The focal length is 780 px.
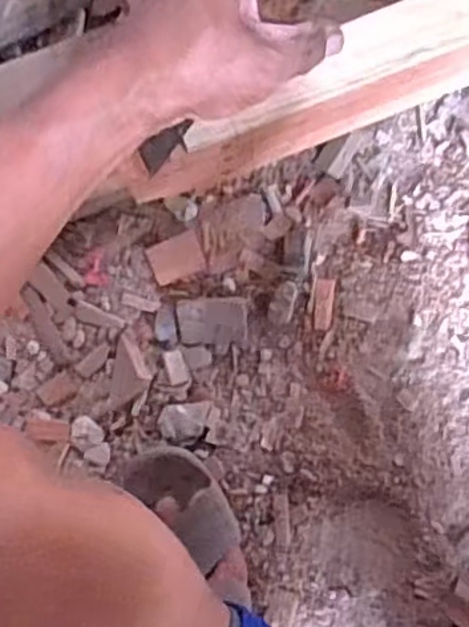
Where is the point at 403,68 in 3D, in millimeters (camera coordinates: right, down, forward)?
(118, -169, 554)

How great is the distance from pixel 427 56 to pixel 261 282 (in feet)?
0.76

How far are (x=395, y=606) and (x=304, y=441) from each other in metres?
0.17

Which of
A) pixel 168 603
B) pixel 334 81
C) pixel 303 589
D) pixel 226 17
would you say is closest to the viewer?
pixel 168 603

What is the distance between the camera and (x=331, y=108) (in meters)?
0.57

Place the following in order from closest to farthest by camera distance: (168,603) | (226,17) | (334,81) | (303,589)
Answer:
(168,603), (226,17), (334,81), (303,589)

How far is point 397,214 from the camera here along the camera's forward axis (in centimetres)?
70.1

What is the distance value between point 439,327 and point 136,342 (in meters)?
0.27

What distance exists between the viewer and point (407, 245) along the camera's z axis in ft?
2.29

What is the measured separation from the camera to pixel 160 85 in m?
0.38

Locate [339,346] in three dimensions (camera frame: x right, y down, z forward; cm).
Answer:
(9.4, 2.9, 69.1)

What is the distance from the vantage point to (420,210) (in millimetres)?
703

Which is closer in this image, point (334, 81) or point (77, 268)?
point (334, 81)

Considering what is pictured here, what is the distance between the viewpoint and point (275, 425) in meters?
0.68

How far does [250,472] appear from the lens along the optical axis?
67.3cm

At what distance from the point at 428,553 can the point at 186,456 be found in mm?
234

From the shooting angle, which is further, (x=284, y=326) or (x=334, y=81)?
(x=284, y=326)

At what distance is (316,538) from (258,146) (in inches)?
13.29

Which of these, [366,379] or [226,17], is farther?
[366,379]

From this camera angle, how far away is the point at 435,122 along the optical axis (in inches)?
28.06

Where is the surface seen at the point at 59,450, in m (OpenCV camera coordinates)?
(-0.153, 0.121, 0.681)

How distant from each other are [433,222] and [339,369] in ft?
0.52

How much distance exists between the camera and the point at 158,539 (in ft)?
1.15
